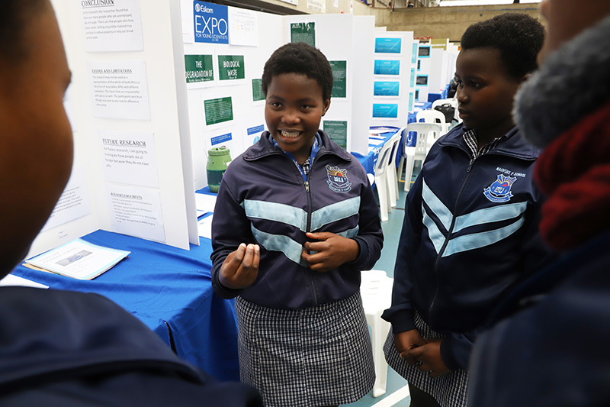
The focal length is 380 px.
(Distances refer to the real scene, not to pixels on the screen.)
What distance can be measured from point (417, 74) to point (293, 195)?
319 inches

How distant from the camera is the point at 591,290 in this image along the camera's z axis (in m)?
0.23

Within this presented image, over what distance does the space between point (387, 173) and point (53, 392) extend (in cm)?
416

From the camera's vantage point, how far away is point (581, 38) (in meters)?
0.25

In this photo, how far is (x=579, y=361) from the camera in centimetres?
22

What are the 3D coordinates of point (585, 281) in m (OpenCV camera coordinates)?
(0.17, 0.05, 0.23)

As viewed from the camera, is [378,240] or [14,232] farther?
[378,240]

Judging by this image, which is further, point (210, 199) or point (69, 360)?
point (210, 199)

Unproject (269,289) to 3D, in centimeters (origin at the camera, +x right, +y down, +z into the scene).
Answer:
(-10, 25, 108)

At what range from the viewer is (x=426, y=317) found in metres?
1.09

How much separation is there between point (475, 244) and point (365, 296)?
1.00 m

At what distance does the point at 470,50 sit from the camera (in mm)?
1002

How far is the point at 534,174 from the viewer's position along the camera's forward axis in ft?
1.00

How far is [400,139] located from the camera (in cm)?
504

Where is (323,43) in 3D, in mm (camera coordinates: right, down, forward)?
(140, -1194, 2811)

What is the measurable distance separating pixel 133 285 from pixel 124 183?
50 centimetres

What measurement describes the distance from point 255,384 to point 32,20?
108 centimetres

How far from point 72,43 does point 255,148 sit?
935 mm

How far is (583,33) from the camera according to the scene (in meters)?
0.25

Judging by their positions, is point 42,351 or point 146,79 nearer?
point 42,351

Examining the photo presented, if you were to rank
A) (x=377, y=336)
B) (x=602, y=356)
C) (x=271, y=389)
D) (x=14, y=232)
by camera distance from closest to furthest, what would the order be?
(x=602, y=356), (x=14, y=232), (x=271, y=389), (x=377, y=336)

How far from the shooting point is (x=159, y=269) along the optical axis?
139 centimetres

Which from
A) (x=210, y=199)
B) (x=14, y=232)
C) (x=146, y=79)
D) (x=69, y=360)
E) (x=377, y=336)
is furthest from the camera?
(x=210, y=199)
